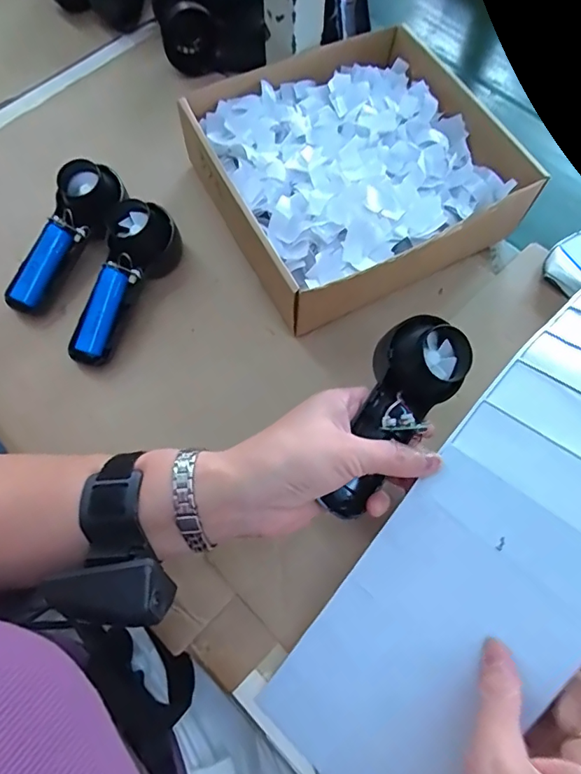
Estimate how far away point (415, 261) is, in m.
0.424
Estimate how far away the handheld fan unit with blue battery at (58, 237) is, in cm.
44.4
